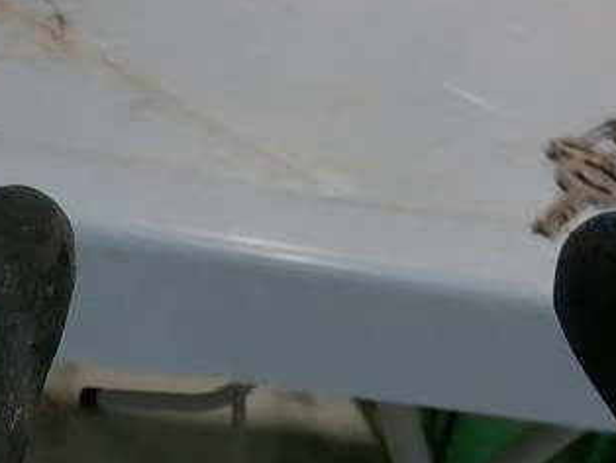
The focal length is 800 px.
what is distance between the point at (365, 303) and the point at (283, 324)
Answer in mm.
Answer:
21
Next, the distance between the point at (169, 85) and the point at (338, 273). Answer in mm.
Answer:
103
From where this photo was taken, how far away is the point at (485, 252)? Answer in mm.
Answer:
217
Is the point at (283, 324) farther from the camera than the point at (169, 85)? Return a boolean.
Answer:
false
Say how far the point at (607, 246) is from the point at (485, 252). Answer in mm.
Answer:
123
